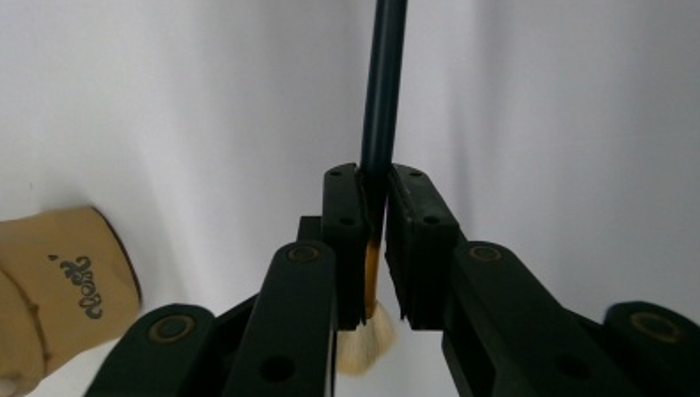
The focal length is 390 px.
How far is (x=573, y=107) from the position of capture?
14.9 centimetres

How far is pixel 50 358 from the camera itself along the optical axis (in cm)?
17.1

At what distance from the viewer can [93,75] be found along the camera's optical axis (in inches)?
7.32

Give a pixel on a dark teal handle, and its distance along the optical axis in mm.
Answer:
[383,91], 87 mm

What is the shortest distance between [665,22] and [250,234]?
19.1 cm

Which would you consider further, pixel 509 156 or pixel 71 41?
pixel 71 41

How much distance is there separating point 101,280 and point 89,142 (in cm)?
7.2

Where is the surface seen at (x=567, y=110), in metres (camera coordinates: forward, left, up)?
(0.150, -0.085, 0.034)

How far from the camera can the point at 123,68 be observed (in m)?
0.182

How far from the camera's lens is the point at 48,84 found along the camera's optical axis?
0.192 meters

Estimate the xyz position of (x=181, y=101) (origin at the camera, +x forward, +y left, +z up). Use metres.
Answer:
(0.181, 0.080, 0.046)

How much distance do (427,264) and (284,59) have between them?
12.3 centimetres

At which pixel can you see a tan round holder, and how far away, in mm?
(48, 286), 171 mm

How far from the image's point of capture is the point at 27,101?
19.8 centimetres

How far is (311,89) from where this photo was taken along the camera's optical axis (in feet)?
0.549

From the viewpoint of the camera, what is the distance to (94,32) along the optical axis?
0.586 feet

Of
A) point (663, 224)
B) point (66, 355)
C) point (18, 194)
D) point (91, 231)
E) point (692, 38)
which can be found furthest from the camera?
point (18, 194)

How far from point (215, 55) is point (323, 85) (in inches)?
2.02

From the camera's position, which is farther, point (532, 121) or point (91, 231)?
point (91, 231)
